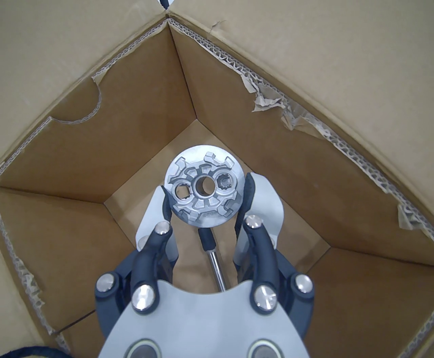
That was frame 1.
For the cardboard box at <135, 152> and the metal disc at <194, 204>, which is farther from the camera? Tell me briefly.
I'd go with the cardboard box.
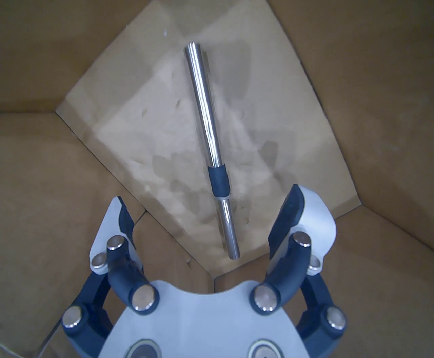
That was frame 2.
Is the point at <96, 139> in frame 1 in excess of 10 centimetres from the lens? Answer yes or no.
yes
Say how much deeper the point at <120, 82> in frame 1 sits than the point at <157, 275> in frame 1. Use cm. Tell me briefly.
Just about 8.6 centimetres.
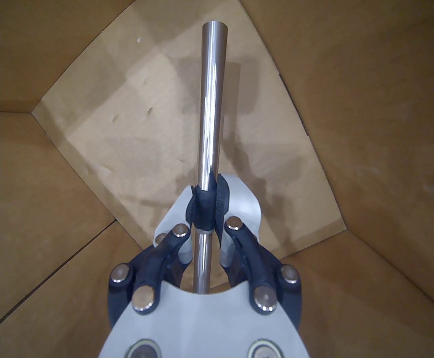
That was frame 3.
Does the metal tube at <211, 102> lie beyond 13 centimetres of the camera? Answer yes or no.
no
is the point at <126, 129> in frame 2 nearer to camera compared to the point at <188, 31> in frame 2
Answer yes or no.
no
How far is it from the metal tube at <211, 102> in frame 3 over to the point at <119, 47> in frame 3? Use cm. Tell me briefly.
I'd say 11.1 centimetres.
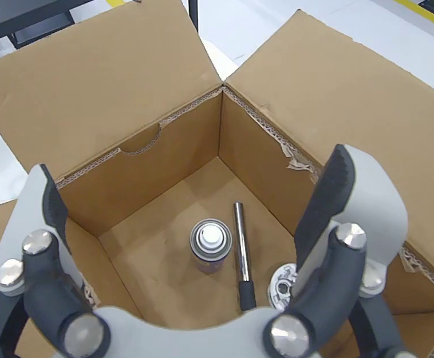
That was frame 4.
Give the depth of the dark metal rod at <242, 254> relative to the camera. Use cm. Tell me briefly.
37.2 centimetres from the camera.
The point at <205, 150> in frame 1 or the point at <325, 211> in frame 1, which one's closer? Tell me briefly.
The point at <205, 150> in frame 1 is closer.
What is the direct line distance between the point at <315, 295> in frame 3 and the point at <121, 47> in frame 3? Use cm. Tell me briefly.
Straight line: 27.7 centimetres.
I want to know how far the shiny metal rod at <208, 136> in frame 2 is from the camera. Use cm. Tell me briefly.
It's about 15.3 centimetres away.
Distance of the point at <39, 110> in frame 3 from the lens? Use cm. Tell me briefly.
Its depth is about 15.2 centimetres.
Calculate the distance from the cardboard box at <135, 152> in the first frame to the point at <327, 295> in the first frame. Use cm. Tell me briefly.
~29.2 centimetres
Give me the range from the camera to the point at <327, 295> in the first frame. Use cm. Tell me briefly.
I'd say 16.0 centimetres.
